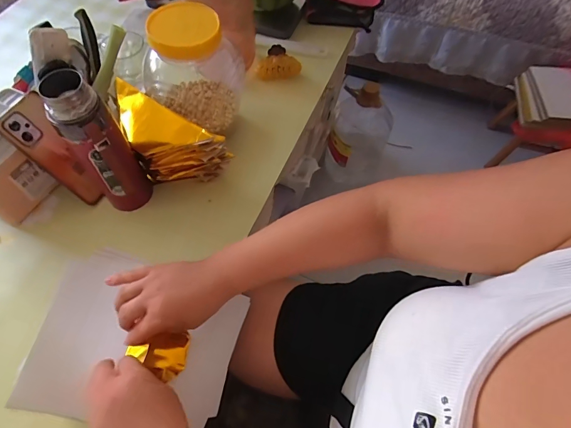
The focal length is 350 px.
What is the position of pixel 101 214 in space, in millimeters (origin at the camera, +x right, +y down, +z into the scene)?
(-285, 1, 530)

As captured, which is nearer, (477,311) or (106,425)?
(477,311)

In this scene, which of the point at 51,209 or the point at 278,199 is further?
the point at 278,199

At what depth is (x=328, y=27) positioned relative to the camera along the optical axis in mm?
746

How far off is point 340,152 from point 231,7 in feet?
1.758

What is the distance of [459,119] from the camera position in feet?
4.237

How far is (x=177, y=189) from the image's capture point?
0.549m

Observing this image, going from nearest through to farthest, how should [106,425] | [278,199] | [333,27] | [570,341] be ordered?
[570,341] < [106,425] < [333,27] < [278,199]

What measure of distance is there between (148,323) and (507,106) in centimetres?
132.7

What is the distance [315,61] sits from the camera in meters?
0.701

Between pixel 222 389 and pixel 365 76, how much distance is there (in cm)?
126.7

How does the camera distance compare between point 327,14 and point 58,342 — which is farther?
point 327,14

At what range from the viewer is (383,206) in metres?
0.367

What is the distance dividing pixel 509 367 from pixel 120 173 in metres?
0.442

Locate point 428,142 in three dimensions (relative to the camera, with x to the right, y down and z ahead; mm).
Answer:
(493, -248, 1272)

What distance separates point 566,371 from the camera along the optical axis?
0.694ft

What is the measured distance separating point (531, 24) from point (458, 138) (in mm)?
377

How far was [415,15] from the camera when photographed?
1.072 meters

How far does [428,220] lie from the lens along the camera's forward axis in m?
0.337

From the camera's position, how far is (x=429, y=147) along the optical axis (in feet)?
4.193

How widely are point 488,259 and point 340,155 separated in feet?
2.489

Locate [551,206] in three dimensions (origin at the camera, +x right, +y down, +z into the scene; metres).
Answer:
(0.178, -0.005, 0.252)

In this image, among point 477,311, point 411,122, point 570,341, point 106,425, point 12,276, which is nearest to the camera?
point 570,341
